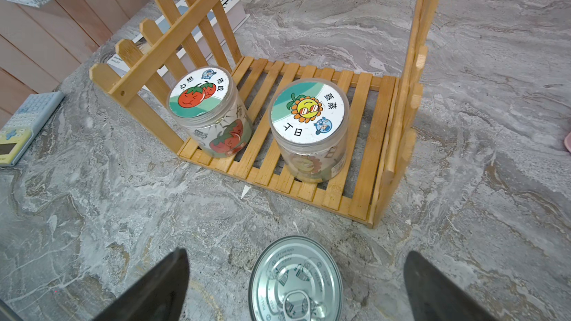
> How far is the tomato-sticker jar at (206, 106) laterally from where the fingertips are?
Maybe 10.3 cm to the left.
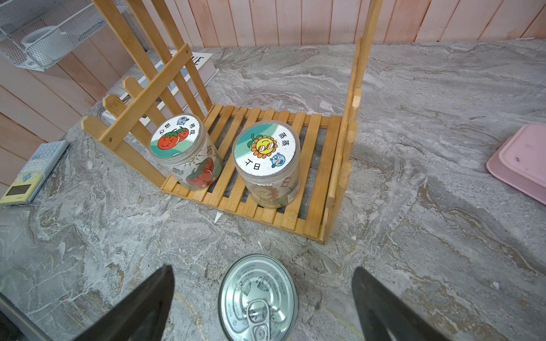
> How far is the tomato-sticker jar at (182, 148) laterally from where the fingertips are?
Maybe 10.8 cm to the left.
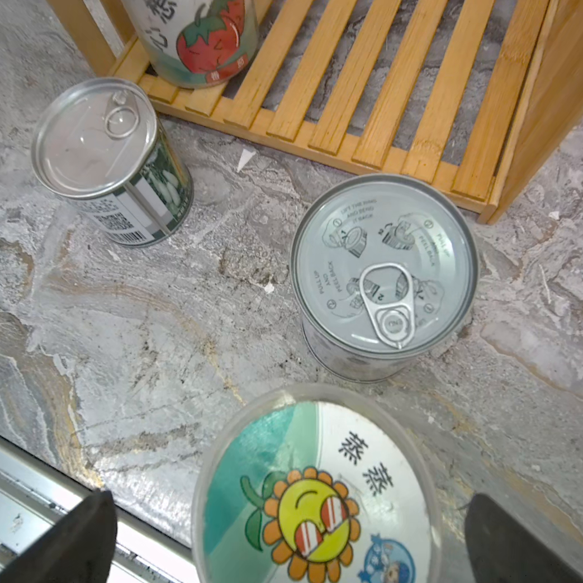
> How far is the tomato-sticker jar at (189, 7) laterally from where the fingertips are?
Maybe 5.9 cm to the left.
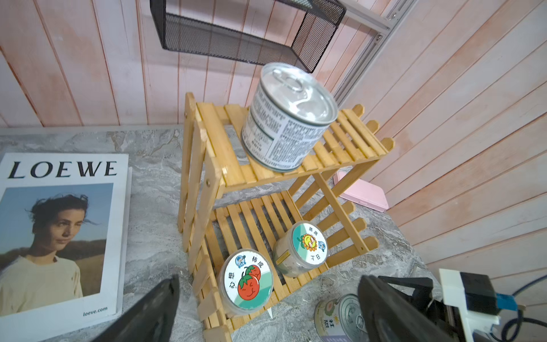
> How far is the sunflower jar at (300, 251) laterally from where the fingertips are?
Maybe 5.8 cm to the right.
